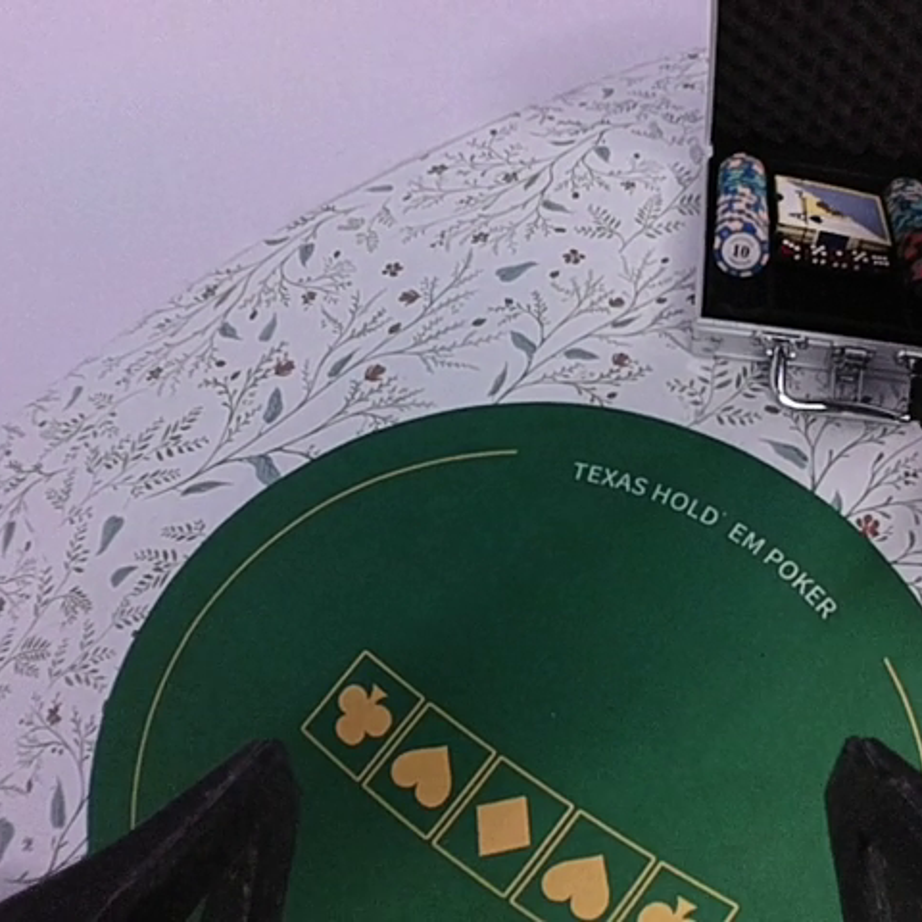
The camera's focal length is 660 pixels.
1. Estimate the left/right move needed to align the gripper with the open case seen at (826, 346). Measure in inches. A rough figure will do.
6 inches right
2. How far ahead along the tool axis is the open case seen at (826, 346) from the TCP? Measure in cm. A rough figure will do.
~31 centimeters
